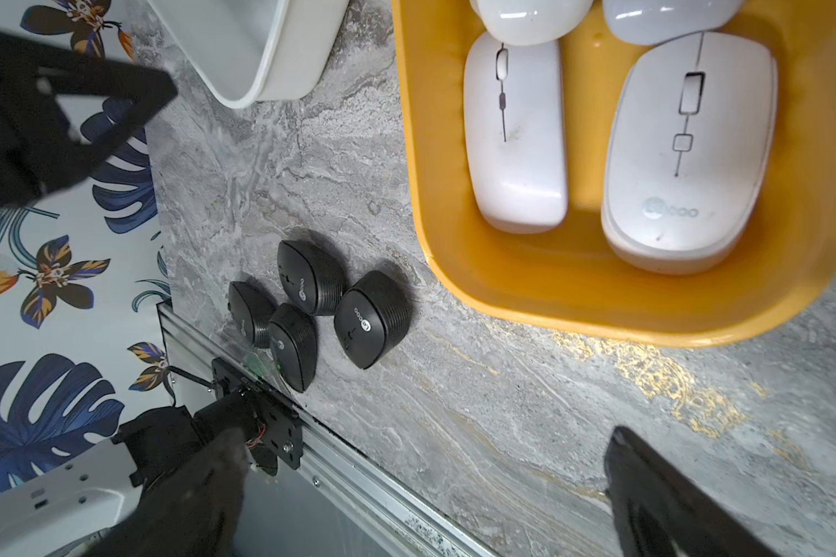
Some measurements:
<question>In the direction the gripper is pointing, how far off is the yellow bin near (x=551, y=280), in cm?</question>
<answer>10.7cm.</answer>
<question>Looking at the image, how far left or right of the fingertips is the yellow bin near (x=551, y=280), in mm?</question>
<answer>Right by 63mm.</answer>
